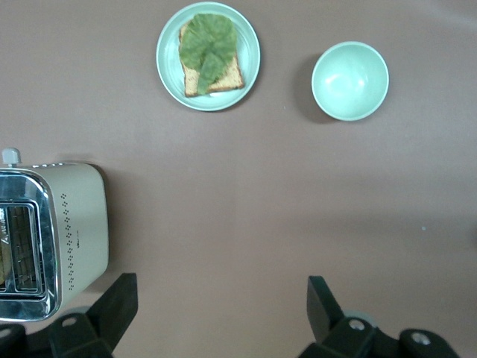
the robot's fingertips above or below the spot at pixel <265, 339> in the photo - Above.
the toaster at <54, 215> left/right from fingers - Left by 28.3 cm.
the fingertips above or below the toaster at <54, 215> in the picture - Below.
